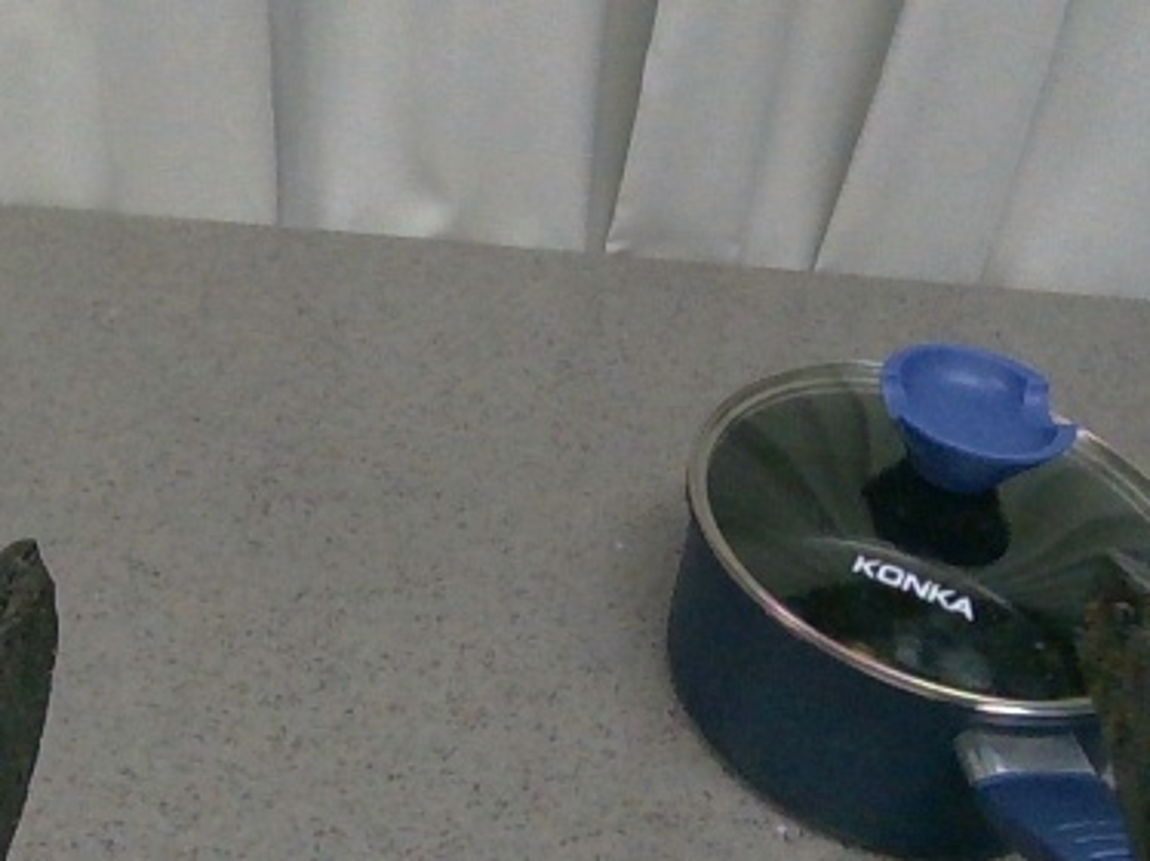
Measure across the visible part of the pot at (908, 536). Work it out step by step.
Real size ≈ 15.9 cm
Edges: (894, 852), (1142, 474)
Size in the image = √((1142 − 894)² + (852 − 474)²) = 452 px
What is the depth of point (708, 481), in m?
0.421
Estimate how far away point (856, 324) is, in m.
0.684
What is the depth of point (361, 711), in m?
0.435
